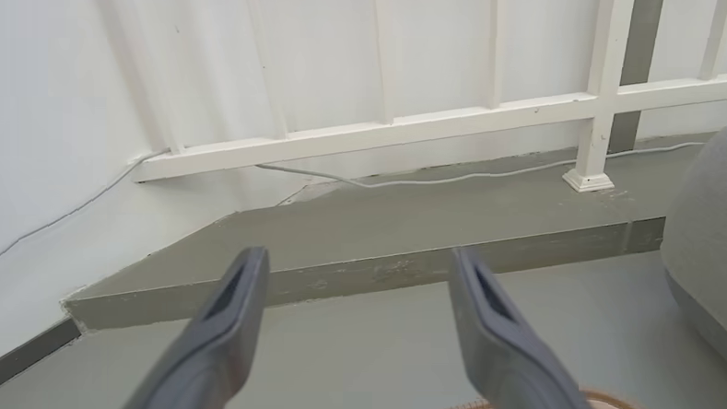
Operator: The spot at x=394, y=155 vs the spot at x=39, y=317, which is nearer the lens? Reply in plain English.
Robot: Weighing the spot at x=394, y=155 against the spot at x=39, y=317 for camera distance, the nearer is the spot at x=39, y=317.
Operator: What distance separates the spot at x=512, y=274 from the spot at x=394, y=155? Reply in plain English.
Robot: The actual distance between the spot at x=512, y=274 and the spot at x=394, y=155 is close to 40.7cm.
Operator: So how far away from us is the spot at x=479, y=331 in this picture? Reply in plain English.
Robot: The camera depth at the spot at x=479, y=331 is 8.4cm.
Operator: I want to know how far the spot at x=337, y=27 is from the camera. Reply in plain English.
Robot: The spot at x=337, y=27 appears at a camera distance of 95.0cm.
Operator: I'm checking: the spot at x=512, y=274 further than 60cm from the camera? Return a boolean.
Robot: true
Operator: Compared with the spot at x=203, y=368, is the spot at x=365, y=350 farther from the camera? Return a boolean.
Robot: true
